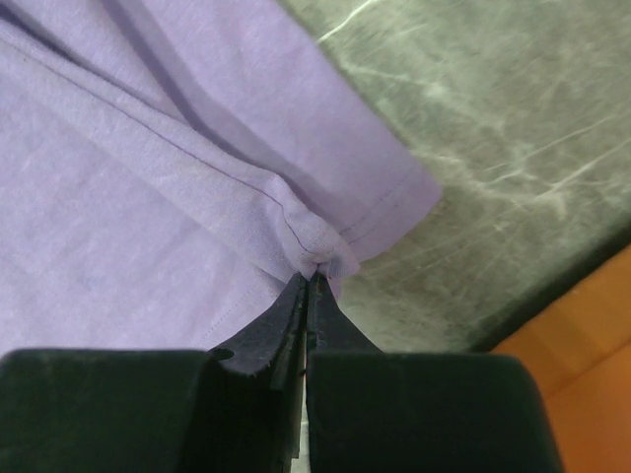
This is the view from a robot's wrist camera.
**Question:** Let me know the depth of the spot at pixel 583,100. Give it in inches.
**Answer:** About 6.8 in from the camera.

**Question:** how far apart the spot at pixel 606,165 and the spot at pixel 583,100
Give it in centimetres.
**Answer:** The distance is about 4.0 cm.

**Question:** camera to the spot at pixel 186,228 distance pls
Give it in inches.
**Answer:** Maybe 6.7 in.

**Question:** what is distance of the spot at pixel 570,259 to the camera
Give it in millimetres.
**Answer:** Close to 218 mm.

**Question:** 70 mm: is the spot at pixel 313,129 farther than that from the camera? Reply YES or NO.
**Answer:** YES

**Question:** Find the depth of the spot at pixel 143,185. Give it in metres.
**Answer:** The camera is 0.159 m from the spot at pixel 143,185.

